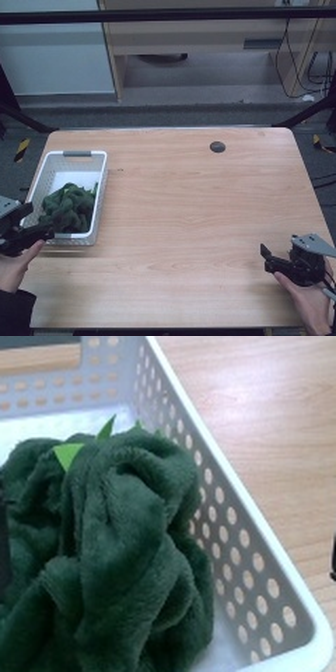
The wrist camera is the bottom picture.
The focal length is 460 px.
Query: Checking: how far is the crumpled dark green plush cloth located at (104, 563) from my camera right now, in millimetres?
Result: About 172 mm from the camera.
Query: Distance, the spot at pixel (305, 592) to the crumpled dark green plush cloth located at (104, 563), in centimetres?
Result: Around 8.4 cm.
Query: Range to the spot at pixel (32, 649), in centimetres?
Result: Maybe 18.9 cm.
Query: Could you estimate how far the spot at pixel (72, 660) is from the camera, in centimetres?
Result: It's roughly 17.3 cm from the lens.
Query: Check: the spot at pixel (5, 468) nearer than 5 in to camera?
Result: no
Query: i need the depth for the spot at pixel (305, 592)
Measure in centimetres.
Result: The camera is 19.5 cm from the spot at pixel (305, 592).
